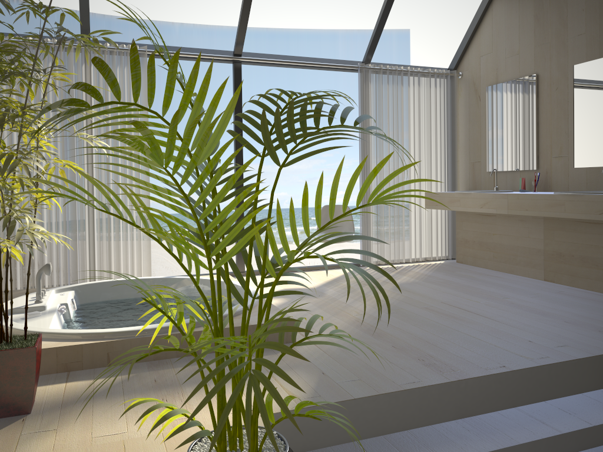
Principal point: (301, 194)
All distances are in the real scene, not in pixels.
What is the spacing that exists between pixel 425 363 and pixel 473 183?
345cm

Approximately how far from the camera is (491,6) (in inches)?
208

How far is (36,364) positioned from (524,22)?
4.80m

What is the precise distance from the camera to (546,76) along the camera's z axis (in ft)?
15.3

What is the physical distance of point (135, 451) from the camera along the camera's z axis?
1.72 metres

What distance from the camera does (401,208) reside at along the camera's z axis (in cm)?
552

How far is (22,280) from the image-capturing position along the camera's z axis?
4.24 m

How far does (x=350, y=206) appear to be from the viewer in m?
15.8

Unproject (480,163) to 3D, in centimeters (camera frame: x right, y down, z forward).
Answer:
(188, -32, 549)

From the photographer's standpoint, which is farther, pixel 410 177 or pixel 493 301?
pixel 410 177

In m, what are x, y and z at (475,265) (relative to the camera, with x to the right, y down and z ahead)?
(1.80, 0.73, 5.39)

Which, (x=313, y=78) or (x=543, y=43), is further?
(x=313, y=78)

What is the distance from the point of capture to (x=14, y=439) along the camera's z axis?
181 centimetres

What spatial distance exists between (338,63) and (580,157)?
241 cm

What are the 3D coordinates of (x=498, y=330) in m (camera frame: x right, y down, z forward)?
(1.16, 0.80, 3.06)

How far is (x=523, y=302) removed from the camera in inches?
148

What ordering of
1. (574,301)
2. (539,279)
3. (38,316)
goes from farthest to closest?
(539,279), (574,301), (38,316)

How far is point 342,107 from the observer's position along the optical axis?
15.7m

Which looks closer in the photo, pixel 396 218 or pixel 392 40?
pixel 396 218

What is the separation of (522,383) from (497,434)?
36 centimetres

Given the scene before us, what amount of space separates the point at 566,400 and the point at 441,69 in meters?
4.12

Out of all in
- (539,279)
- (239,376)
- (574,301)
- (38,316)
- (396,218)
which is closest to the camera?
(239,376)

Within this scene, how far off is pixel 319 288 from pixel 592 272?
2163 mm
